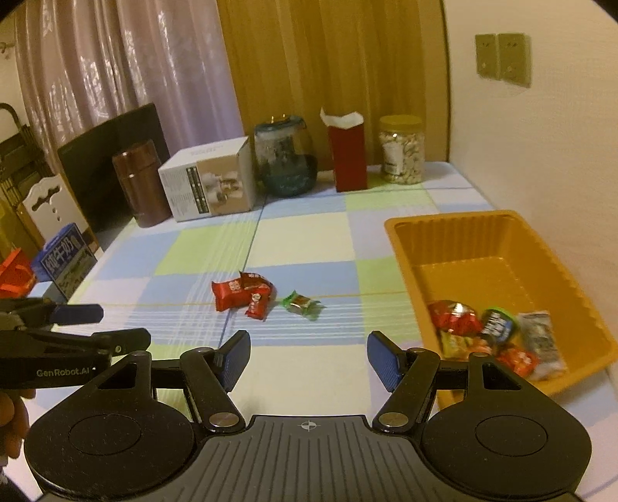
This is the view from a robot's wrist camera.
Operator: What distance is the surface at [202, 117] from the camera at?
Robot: 1.354 m
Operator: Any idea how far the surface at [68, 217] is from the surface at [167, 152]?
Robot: 0.777 m
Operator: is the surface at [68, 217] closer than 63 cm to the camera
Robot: no
